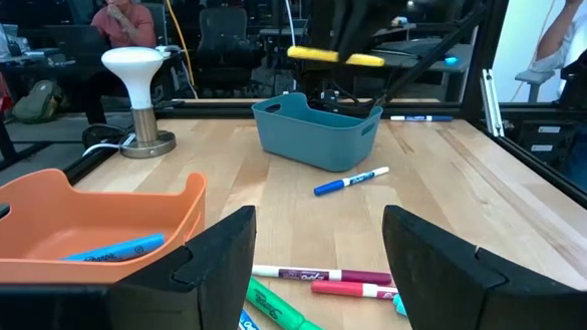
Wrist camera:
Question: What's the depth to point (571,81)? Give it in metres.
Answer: Approximately 0.734 metres.

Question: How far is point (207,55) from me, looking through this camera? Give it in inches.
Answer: Approximately 120.3 inches.

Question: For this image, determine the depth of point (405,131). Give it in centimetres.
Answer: Approximately 68.6 centimetres.

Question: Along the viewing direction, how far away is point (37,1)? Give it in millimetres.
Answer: Approximately 3274 millimetres.

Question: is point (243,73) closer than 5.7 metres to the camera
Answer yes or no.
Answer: Yes.

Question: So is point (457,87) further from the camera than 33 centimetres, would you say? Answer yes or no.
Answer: Yes.

